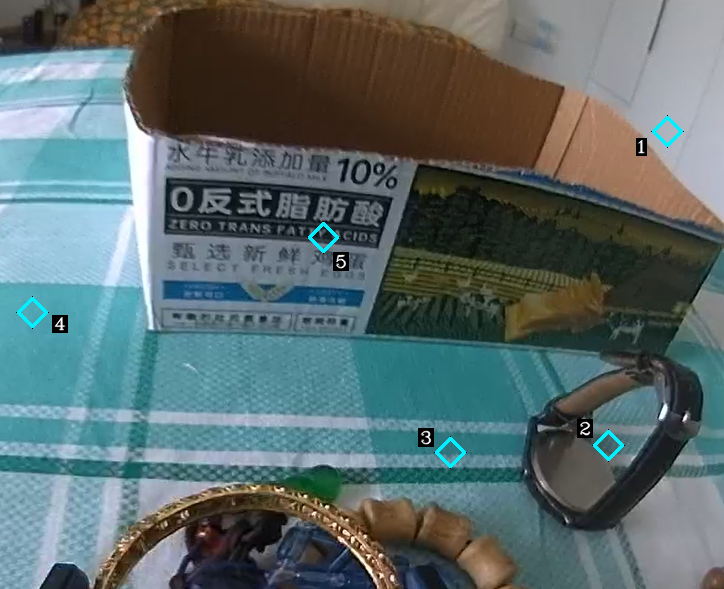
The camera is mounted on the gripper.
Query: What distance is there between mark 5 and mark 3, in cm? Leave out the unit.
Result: 8.8
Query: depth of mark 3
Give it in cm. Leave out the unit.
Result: 19.7
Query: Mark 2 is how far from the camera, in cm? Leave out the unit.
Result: 22.4
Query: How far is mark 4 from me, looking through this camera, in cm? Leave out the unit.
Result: 20.1
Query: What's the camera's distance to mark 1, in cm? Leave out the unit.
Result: 225.9
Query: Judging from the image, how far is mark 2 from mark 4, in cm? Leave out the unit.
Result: 24.5
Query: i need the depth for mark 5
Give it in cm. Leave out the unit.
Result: 20.2
